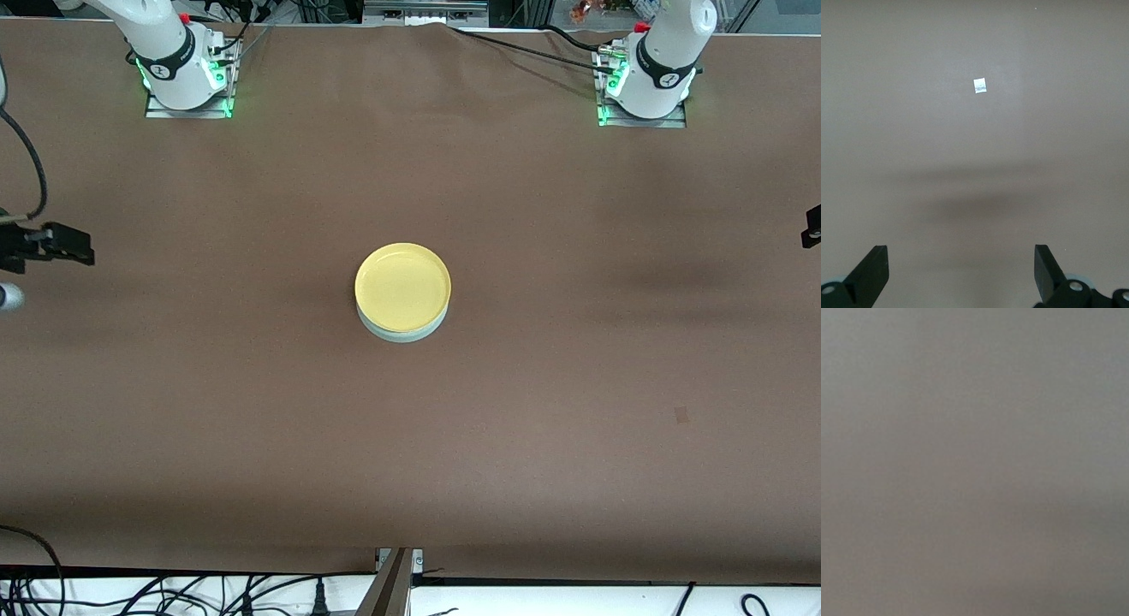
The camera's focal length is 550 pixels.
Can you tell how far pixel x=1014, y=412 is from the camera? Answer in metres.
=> I'd say 0.514 meters.
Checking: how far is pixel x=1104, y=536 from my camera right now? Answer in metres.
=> 0.538 meters from the camera.
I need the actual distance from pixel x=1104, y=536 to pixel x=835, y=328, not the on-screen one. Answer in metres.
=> They're about 0.312 meters apart.
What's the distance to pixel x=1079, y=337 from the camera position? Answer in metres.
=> Close to 0.510 meters.
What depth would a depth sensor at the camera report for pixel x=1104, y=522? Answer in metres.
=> 0.536 meters from the camera.
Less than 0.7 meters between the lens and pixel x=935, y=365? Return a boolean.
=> true
